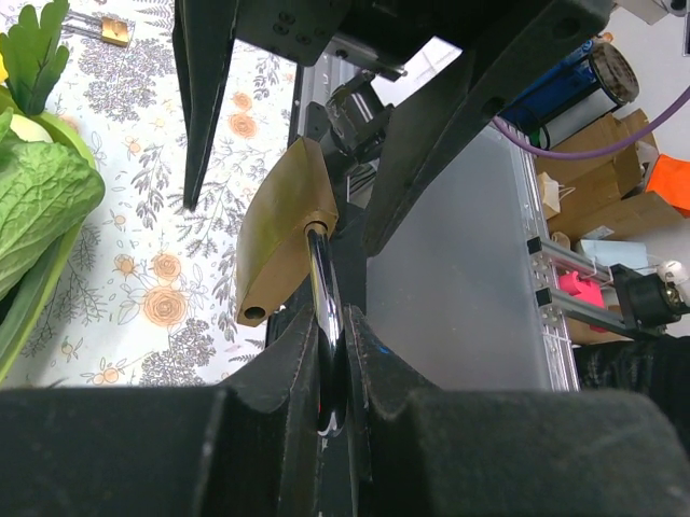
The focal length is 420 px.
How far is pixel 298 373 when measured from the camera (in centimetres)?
8.6

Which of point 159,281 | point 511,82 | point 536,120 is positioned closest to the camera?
point 511,82

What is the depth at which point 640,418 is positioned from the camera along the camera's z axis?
0.033 metres

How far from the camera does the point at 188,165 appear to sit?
15.2 cm

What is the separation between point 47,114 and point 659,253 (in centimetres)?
235.0

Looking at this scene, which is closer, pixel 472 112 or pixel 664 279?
pixel 472 112

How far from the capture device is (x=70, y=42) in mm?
456

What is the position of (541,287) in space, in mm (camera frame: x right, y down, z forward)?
(383, 46, 785)

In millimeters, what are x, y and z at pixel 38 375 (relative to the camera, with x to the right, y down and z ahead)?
(-241, 91, 338)

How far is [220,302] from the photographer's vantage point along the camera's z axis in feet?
1.452

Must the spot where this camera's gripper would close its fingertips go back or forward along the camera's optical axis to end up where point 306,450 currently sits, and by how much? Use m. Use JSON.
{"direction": "back", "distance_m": 0.063}

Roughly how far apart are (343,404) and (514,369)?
0.633 meters

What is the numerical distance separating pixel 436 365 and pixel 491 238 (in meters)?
0.293

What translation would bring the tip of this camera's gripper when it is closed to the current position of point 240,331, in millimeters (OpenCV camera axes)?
(-99, 54, 294)

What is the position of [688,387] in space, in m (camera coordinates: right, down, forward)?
(0.711, 0.252, 0.845)

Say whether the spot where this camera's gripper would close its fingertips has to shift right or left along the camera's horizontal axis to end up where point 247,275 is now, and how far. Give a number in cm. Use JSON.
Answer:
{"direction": "left", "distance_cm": 3.4}

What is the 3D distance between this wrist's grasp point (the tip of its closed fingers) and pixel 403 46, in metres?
0.116

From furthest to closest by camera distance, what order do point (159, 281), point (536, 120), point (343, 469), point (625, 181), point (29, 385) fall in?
1. point (536, 120)
2. point (625, 181)
3. point (343, 469)
4. point (159, 281)
5. point (29, 385)

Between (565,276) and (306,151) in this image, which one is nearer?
(306,151)

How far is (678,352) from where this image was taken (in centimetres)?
86.6

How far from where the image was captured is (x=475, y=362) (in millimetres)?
622

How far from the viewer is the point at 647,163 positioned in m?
1.795

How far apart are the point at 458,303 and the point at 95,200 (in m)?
0.512

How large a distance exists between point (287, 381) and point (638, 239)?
235.4cm

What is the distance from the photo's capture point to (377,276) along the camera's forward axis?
57.8 centimetres

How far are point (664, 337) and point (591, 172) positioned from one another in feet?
4.405

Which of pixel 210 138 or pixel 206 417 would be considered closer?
pixel 206 417
